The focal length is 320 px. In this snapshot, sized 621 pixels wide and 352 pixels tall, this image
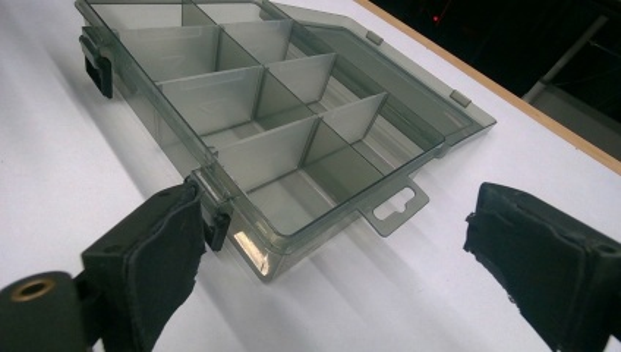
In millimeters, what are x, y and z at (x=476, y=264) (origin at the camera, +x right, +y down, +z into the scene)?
(98, 52, 186)

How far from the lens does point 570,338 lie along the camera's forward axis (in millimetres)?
62

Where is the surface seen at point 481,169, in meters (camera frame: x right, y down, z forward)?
(0.138, -0.005, 0.256)

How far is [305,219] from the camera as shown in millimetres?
172

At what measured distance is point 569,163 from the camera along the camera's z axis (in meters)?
0.30

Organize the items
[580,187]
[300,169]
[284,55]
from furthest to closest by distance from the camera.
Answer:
[580,187] > [284,55] > [300,169]

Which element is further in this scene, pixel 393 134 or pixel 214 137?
pixel 393 134

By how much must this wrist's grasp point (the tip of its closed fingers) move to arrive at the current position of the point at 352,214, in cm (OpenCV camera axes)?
(1.1, 1.1, 3.6)

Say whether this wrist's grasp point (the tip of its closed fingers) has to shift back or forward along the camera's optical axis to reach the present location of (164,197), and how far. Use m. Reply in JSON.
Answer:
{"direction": "back", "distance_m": 0.036}

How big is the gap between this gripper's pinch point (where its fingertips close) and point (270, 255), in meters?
0.03

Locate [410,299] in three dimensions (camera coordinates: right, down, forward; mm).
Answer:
(51, 62, 159)

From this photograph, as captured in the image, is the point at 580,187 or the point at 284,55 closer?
the point at 284,55

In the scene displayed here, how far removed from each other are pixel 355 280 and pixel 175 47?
0.558 feet

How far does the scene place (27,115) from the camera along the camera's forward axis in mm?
167

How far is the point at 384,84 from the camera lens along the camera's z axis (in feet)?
0.99

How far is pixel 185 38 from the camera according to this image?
0.633 ft

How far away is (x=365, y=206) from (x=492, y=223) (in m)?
0.06

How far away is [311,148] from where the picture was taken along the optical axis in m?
0.18

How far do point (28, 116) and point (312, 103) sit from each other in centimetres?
17.2

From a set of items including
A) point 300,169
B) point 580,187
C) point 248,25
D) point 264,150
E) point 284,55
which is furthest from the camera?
point 580,187

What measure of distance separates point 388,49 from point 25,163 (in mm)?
325

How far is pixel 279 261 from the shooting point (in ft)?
0.40

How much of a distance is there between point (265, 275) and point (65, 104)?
15.1 centimetres

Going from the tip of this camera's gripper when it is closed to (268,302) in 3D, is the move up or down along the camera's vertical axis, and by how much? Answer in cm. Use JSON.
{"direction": "down", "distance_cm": 4.8}

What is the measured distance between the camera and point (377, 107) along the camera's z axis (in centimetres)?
20.8

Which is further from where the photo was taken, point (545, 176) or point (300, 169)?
point (545, 176)

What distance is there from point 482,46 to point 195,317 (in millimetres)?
1604
